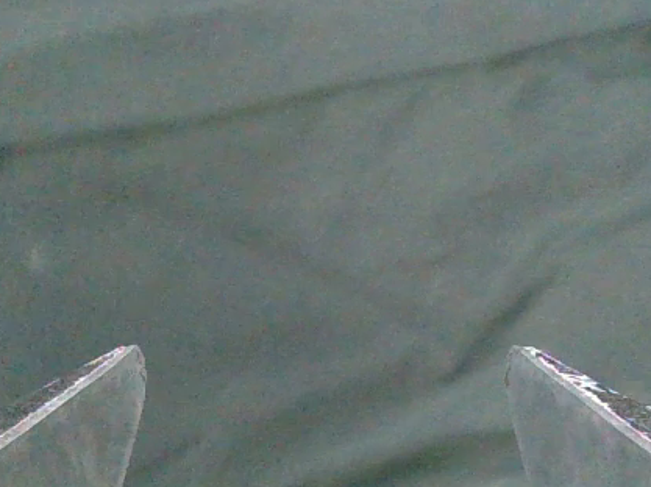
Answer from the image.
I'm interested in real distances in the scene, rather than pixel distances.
Prompt: what is distance between point (75, 376) and point (36, 119)
Response: 14.3cm

Prompt: what is distance between point (347, 461) and point (183, 56)
Response: 16.2cm

Prompt: what is distance between point (597, 108) and point (436, 36)
Response: 6.9cm

Prompt: Does point (36, 119) lie beyond 10cm of the camera? (Y/N)
Response: Y

